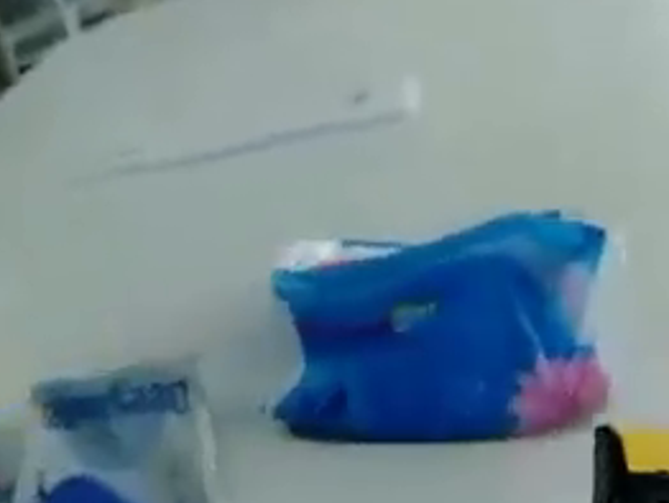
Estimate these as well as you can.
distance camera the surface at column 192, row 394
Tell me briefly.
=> Estimated at 21.1 centimetres.
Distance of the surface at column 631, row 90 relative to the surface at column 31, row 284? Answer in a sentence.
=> My estimate is 43.4 centimetres.
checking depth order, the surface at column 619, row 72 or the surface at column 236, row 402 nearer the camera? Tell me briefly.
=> The surface at column 236, row 402, I think.
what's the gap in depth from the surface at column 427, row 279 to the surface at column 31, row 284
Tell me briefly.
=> Roughly 15.0 centimetres.
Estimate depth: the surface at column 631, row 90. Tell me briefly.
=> About 30.3 centimetres from the camera.
